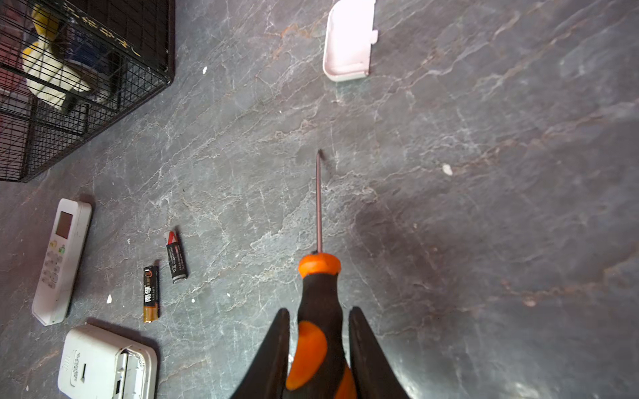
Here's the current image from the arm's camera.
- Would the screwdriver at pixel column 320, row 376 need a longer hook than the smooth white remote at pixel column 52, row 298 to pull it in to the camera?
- No.
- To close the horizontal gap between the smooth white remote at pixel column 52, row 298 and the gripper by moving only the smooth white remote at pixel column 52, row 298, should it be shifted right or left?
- Right.
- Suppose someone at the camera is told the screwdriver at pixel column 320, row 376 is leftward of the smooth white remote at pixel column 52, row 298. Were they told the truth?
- No.
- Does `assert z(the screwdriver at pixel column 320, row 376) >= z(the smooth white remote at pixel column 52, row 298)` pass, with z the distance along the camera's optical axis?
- No.
